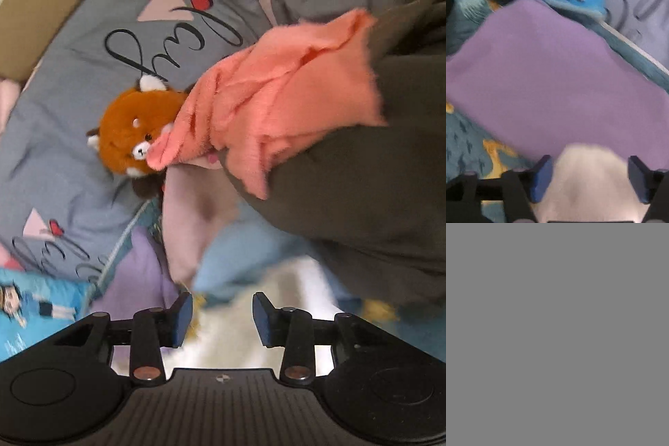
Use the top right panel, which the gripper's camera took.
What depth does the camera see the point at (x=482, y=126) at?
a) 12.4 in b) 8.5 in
b

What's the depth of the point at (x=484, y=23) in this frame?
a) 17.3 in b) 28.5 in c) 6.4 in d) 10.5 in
d

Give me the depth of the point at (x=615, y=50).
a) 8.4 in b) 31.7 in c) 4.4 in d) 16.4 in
d

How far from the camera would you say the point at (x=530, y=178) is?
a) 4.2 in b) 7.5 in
a

